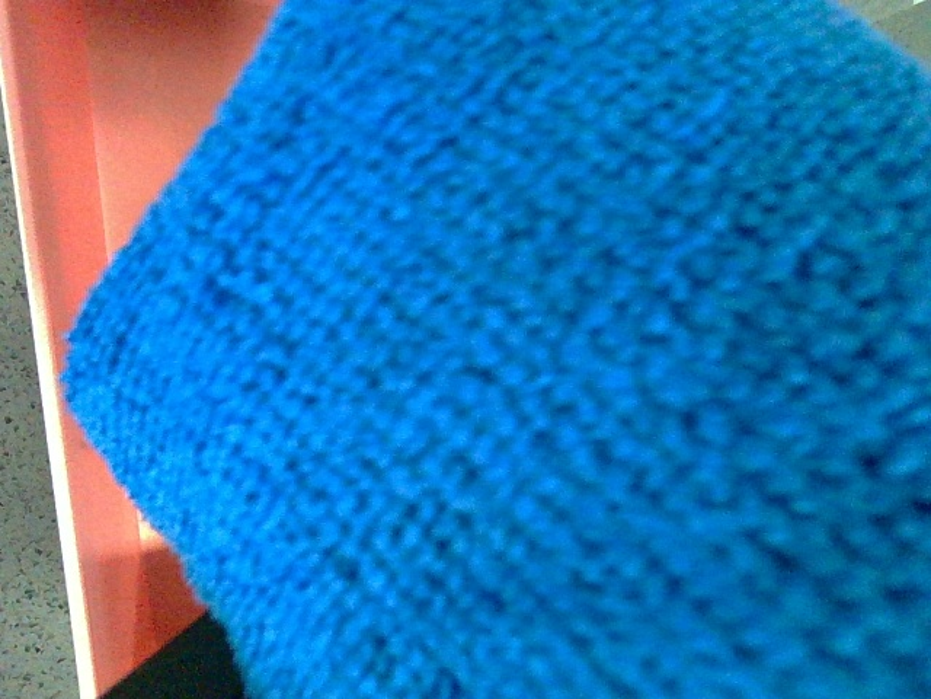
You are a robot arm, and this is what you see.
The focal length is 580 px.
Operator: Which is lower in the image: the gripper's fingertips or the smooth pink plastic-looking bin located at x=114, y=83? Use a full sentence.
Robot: The gripper's fingertips are lower in the image.
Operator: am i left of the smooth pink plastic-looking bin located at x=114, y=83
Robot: no
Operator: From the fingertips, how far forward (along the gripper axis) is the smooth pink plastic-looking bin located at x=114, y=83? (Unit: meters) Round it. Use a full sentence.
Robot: Projected onto the approach axis, the distance from the fingertips to the smooth pink plastic-looking bin located at x=114, y=83 comes to 0.18 m.
